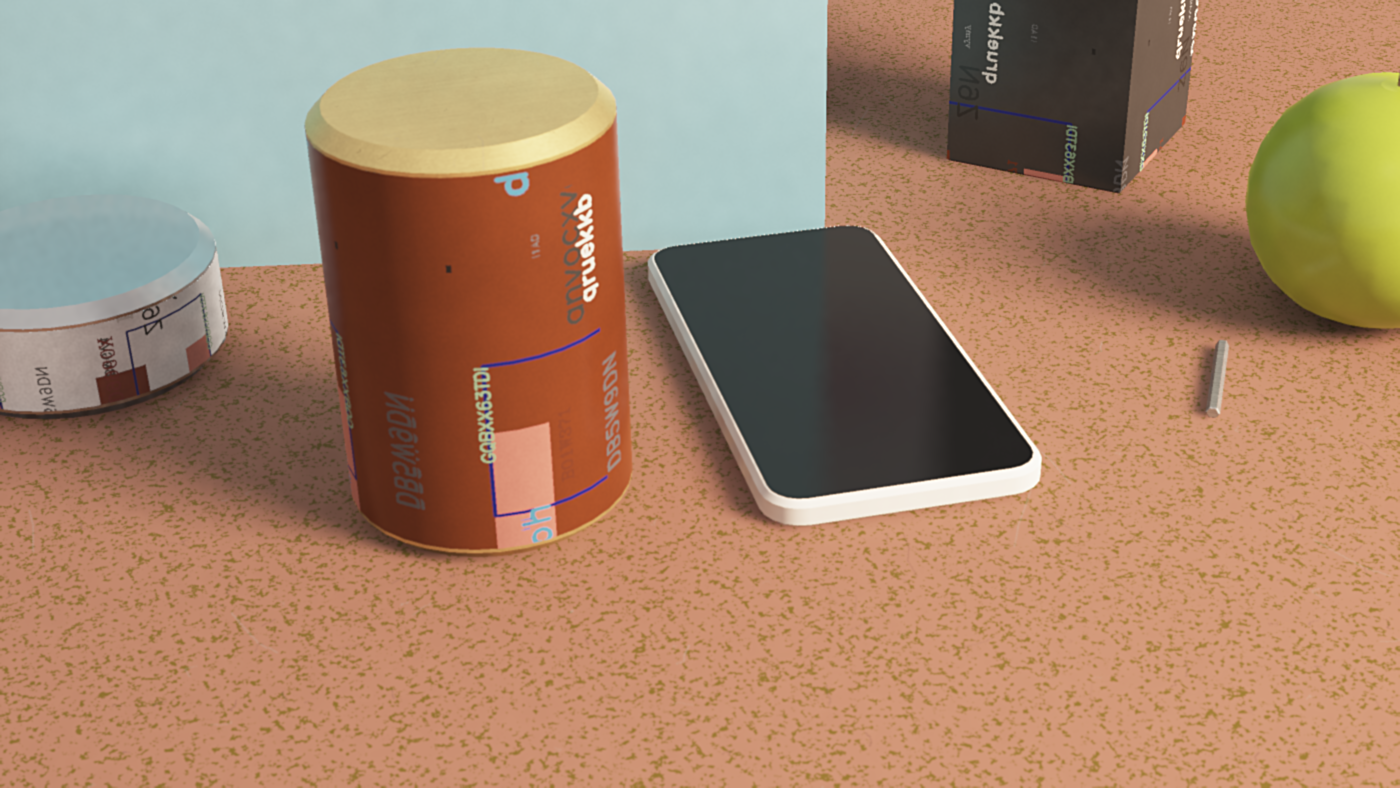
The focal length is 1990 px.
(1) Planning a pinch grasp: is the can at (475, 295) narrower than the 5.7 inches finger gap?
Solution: yep
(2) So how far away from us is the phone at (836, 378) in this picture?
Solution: About 21.9 inches from the camera.
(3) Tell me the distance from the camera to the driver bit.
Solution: 22.1 inches or so.
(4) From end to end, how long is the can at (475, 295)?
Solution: Roughly 5.0 inches at its longest.
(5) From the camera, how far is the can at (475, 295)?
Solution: It's 18.0 inches away.
